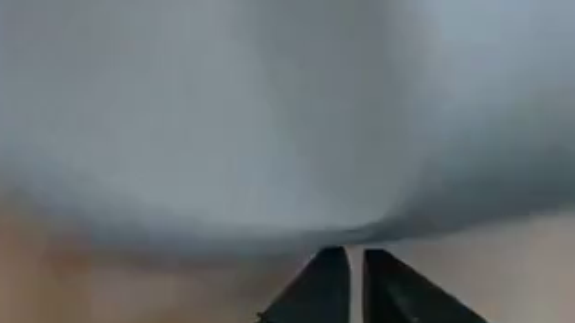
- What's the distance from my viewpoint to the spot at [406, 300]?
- approximately 3.2in
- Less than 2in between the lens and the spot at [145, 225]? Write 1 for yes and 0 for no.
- 0
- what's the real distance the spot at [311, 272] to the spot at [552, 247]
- approximately 4.6in
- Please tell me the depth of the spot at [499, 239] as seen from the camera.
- approximately 6.7in
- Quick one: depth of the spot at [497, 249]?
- approximately 6.7in
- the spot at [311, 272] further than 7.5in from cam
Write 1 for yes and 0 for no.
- 0
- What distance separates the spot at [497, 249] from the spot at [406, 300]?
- approximately 4.0in
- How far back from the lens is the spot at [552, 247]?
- approximately 7.0in
